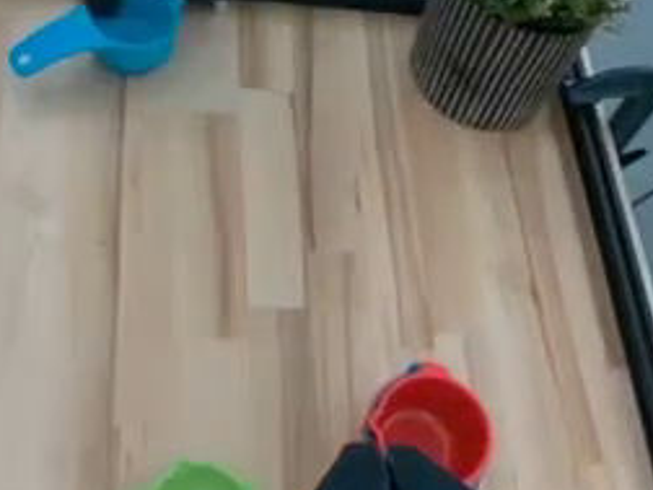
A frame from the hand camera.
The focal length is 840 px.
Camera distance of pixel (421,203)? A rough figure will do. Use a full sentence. Looking through the camera, pixel (421,203) is about 697mm away.
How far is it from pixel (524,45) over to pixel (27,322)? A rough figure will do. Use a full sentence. The estimated distance from pixel (27,322) to pixel (524,45) is 423mm.
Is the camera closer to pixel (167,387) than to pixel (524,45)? Yes.
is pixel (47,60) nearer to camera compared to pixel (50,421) No.
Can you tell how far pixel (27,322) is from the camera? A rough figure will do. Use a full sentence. The range from the camera to pixel (27,322) is 570mm.
